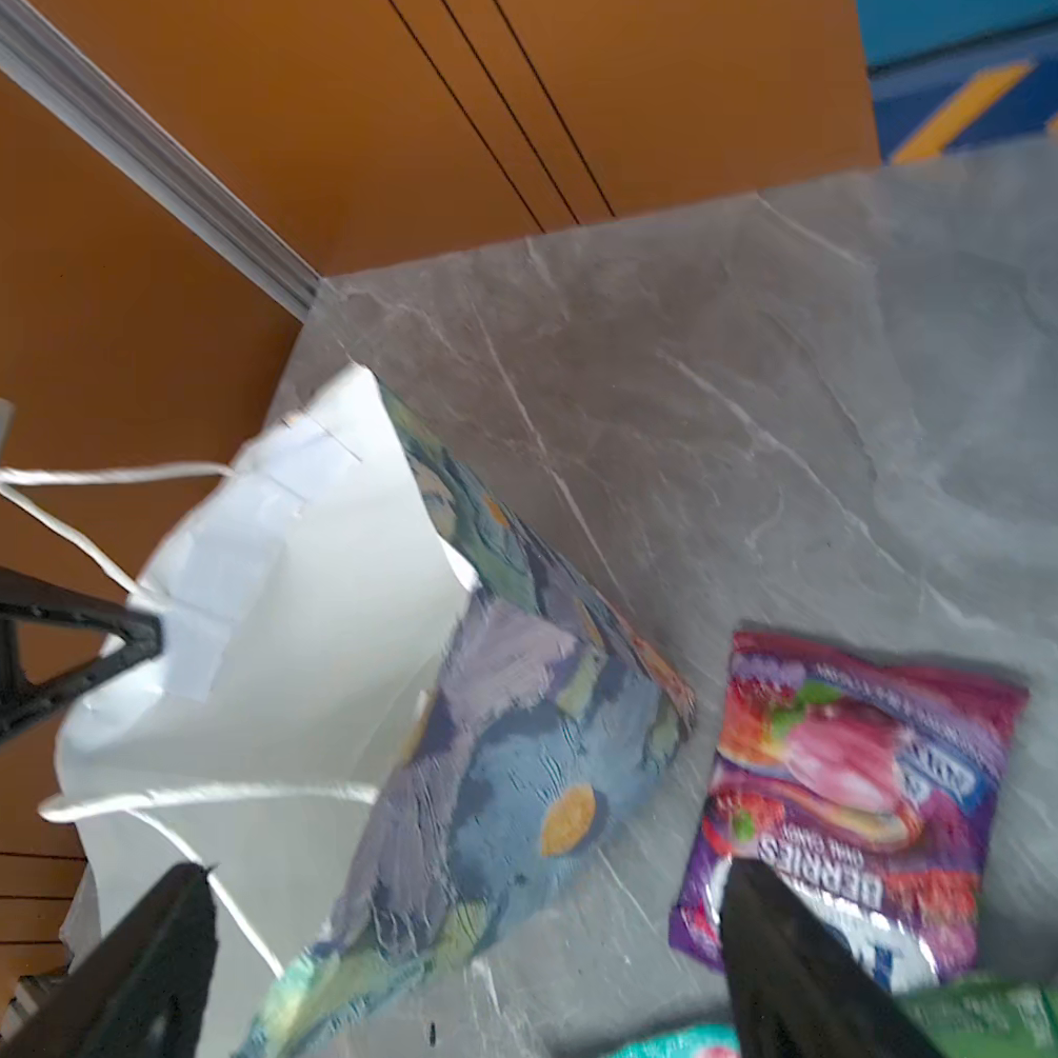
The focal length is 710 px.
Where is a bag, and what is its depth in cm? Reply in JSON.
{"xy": [420, 811], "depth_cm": 23.7}
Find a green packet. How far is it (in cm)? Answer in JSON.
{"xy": [1003, 1030], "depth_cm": 26.0}
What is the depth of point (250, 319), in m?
0.827
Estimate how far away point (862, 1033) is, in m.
0.064
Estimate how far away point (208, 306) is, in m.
0.786
